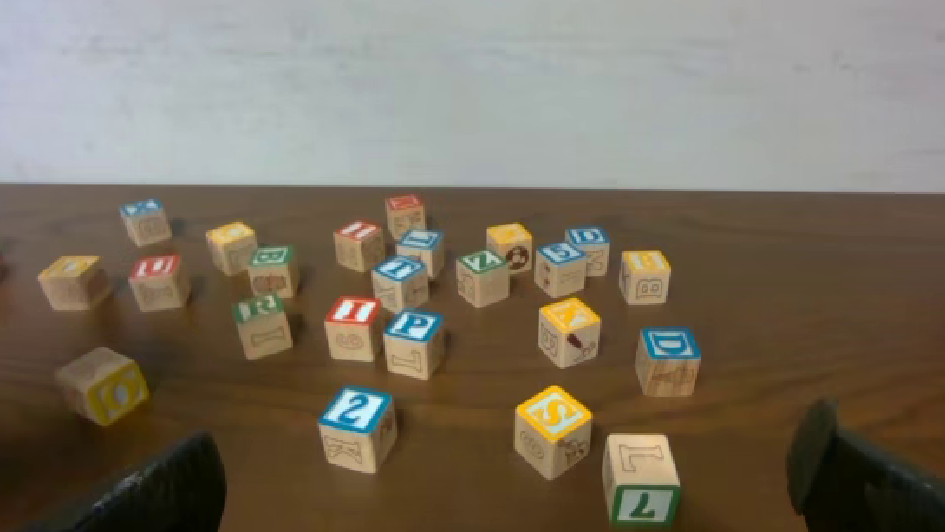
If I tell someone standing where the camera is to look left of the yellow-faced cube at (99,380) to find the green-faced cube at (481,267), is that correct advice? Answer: No.
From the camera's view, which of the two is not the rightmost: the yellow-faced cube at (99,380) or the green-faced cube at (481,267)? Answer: The yellow-faced cube.
